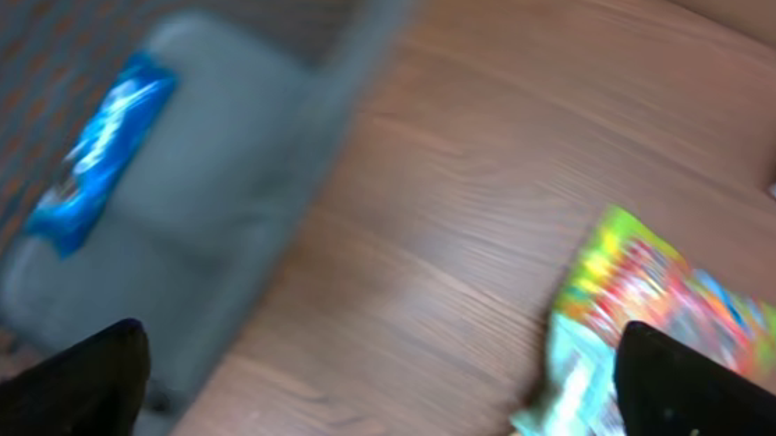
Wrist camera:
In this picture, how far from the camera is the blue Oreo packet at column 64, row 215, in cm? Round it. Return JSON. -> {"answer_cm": 41}
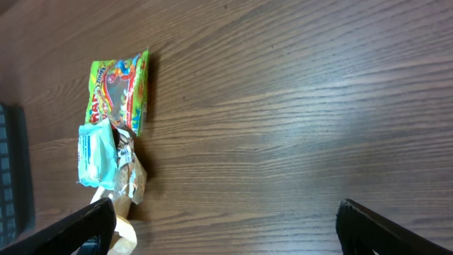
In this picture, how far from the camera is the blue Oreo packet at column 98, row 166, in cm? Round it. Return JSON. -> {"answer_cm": 40}
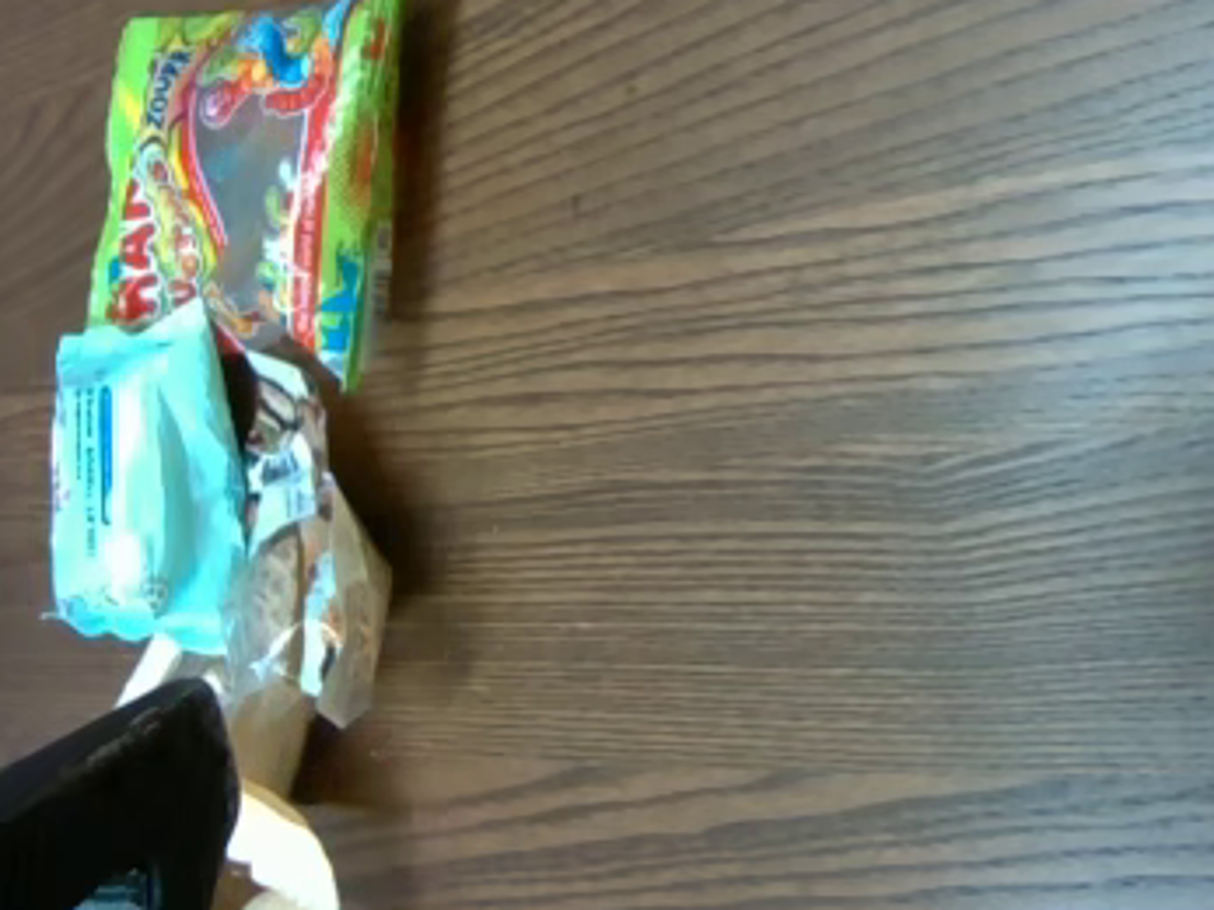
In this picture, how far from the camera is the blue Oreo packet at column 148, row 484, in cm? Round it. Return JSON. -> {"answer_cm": 40}
